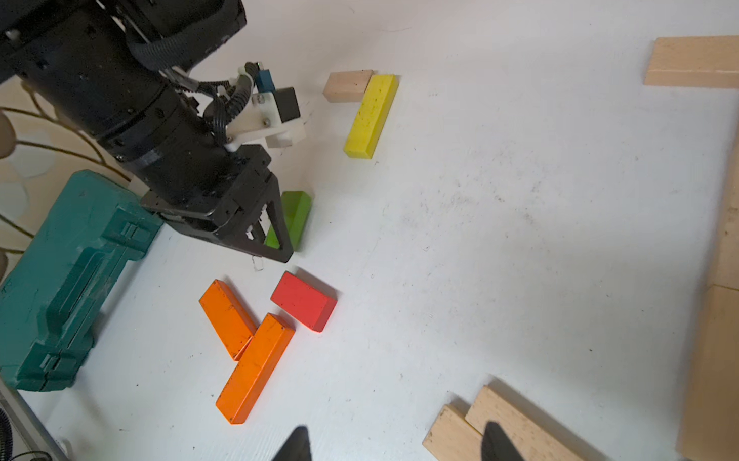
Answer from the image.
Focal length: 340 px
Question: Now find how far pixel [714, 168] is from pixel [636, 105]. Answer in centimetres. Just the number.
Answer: 6.8

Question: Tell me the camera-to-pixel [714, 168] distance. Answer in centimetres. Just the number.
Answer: 21.9

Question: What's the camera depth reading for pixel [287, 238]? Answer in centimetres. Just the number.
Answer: 32.1

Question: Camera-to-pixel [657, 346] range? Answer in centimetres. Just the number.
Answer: 19.4

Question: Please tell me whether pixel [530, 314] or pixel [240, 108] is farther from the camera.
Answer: pixel [240, 108]

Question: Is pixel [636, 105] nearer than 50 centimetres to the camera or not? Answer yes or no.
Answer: yes

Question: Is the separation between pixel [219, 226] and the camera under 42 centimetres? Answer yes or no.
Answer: yes

